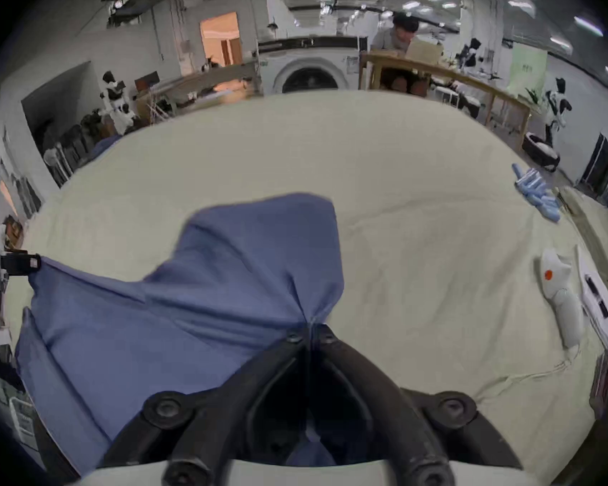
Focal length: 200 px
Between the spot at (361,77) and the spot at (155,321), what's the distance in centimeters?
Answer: 140.8
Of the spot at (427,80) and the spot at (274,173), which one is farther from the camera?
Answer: spot at (427,80)
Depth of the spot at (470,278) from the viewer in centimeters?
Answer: 15.7
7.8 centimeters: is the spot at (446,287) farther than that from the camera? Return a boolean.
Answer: true
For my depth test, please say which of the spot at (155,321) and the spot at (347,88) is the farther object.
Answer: spot at (347,88)
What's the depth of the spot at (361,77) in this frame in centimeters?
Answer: 91.7
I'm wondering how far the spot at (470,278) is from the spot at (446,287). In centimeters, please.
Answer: 3.4
